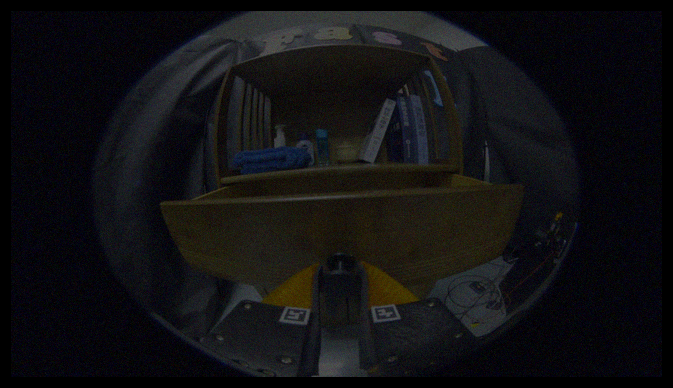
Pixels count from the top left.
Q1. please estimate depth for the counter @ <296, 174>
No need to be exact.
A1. 31 centimetres.

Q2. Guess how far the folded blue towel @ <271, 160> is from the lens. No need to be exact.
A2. 35 centimetres.

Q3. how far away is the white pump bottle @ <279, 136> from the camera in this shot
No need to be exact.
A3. 54 centimetres.

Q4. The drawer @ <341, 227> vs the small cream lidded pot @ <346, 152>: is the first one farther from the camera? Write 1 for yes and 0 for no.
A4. 0

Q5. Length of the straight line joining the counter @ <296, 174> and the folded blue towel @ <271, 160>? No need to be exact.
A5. 9 centimetres.

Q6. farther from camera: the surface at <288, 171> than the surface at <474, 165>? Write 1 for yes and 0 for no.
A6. 0

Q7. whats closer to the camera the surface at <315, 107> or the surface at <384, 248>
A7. The surface at <384, 248>.

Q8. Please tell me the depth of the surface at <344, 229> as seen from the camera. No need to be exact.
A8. 14 centimetres.

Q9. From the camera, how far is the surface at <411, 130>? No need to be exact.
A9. 43 centimetres.

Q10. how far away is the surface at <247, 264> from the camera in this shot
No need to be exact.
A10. 16 centimetres.

